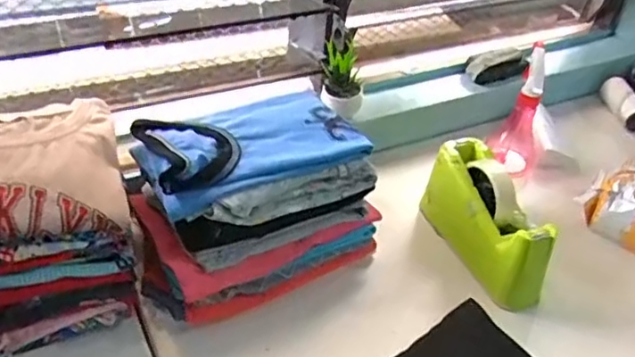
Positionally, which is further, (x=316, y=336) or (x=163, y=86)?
(x=163, y=86)

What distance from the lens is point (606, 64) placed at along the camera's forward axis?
1.092 meters

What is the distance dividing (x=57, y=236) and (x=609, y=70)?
3.167ft

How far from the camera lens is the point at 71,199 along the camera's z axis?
0.565 m

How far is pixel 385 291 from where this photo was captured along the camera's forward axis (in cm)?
73.7

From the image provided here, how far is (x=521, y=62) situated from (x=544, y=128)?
11.6 cm

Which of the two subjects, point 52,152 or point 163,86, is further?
point 163,86

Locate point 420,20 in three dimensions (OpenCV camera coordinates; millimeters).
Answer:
(183, -280, 1075)

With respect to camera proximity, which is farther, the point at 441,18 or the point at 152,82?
the point at 441,18

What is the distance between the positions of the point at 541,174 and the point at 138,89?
0.631 meters

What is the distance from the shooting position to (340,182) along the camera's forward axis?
69.6 centimetres

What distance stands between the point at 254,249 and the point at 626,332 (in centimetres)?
44.1

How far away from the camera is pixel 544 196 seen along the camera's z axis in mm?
926

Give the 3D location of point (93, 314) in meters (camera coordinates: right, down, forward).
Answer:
(-0.235, 0.142, 0.634)

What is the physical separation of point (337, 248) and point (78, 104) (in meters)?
0.326

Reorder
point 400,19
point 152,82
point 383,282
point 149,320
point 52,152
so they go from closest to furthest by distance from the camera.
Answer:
point 52,152 < point 149,320 < point 383,282 < point 152,82 < point 400,19

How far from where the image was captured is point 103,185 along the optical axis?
59.8 cm

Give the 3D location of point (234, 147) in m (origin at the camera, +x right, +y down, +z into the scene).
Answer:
(-0.092, -0.034, 0.670)

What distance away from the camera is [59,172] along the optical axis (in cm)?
57.3

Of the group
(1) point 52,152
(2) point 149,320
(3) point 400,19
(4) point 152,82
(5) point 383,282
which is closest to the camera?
(1) point 52,152

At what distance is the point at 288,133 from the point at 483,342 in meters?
0.324

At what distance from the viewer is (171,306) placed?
2.093 ft

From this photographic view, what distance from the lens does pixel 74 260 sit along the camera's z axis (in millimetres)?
601
